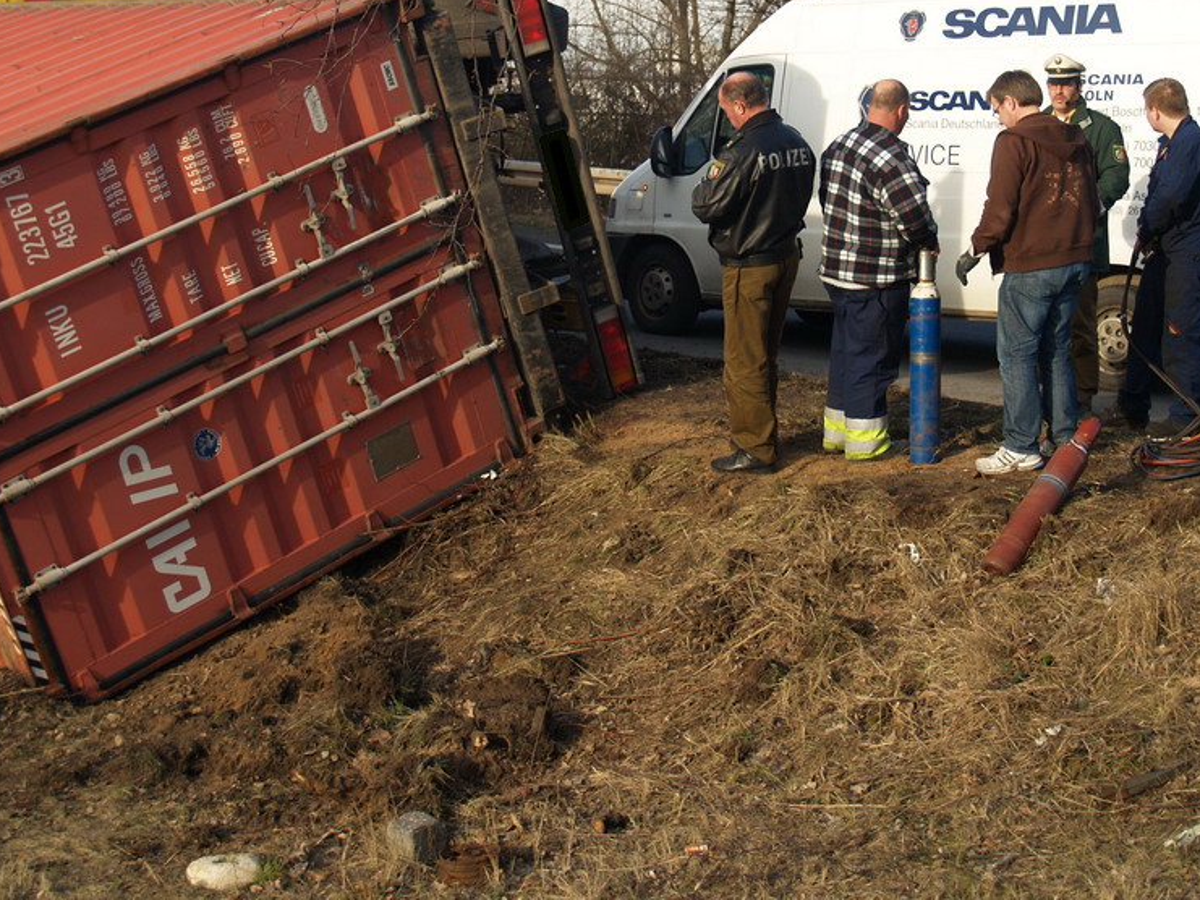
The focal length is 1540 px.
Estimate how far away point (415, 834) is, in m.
4.422
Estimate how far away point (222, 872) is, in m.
4.434
